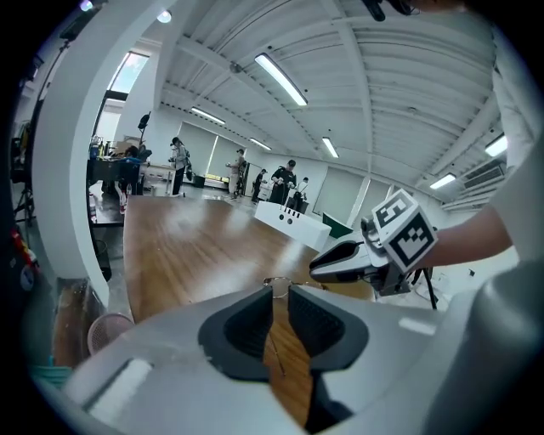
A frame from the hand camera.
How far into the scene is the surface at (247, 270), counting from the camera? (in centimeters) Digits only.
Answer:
30.0
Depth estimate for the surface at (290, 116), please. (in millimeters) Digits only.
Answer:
2677
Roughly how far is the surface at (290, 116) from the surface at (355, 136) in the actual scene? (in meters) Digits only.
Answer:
1.688
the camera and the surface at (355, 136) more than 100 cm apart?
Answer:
yes
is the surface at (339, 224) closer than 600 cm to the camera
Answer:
yes
